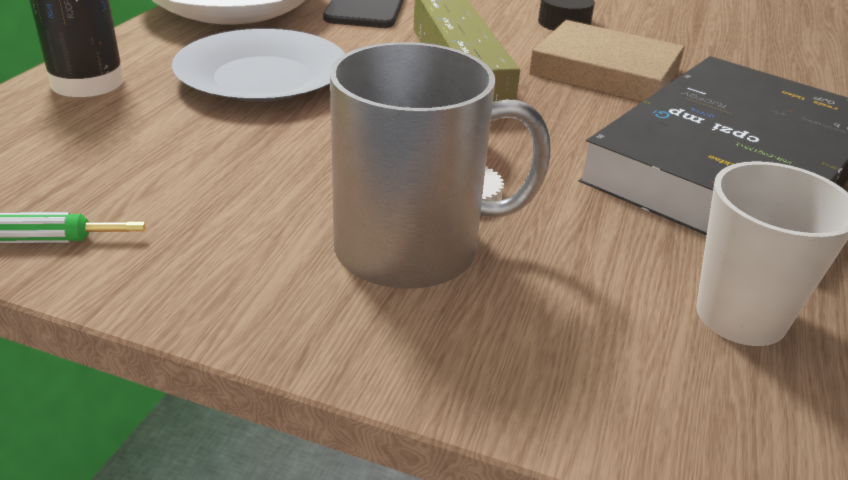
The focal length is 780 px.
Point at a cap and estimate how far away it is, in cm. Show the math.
Position in the image: (565, 12)
Endpoints: (539, 15), (592, 15)
Size in pixels = 592 − 539 = 53 px
Actual size ≈ 5.2 cm
Depth = focal length × actual size ÷ size in pixels = 780 × 5.2 ÷ 53 = 76.5 cm
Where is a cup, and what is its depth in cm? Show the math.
Position in the image: (765, 257)
Endpoints: (761, 345), (787, 165)
Size in pixels = √((787 − 761)² + (345 − 165)²) = 182 px
Actual size ≈ 9.6 cm
Depth = focal length × actual size ÷ size in pixels = 780 × 9.6 ÷ 182 = 41.1 cm
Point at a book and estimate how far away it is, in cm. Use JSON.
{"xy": [714, 135], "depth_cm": 54.0}
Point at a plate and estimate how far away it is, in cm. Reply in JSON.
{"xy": [257, 64], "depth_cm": 66.8}
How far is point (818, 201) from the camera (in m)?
0.408
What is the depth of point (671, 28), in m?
0.802
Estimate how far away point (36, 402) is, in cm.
118.8
